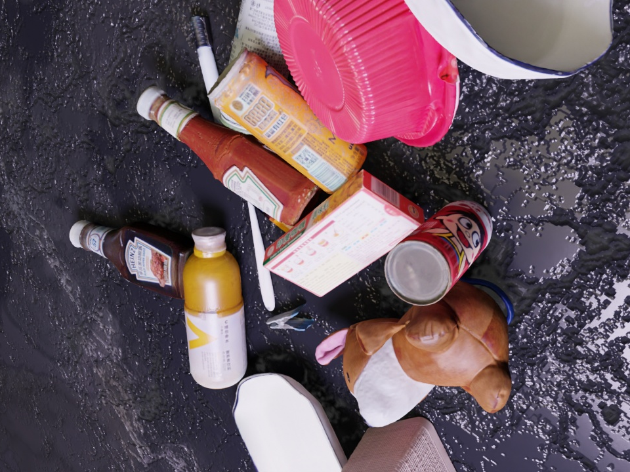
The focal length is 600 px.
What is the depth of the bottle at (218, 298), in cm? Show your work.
Opposite edges: (209, 226), (219, 389)
Physical span across the view: about 18.9 cm
Span in the image = sqrt((219 - 209)^2 + (389 - 226)^2) = 163 px
Depth = focal length * physical span / span in the image = 600 * 18.9 / 163 = 69.6 cm
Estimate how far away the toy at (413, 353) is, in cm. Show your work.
Opposite edges: (346, 387), (507, 321)
Physical span across the view: about 16.2 cm
Span in the image = sqrt((507 - 346)^2 + (387 - 321)^2) = 174 px
Depth = focal length * physical span / span in the image = 600 * 16.2 / 174 = 55.9 cm
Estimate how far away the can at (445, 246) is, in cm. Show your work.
Opposite edges: (483, 206), (395, 295)
Physical span across the view: about 10.5 cm
Span in the image = sqrt((483 - 395)^2 + (295 - 206)^2) = 125 px
Depth = focal length * physical span / span in the image = 600 * 10.5 / 125 = 50.4 cm
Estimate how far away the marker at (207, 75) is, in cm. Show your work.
Opposite edges: (197, 14), (220, 122)
Physical span across the view: about 11.6 cm
Span in the image = sqrt((220 - 197)^2 + (122 - 14)^2) = 110 px
Depth = focal length * physical span / span in the image = 600 * 11.6 / 110 = 63.3 cm
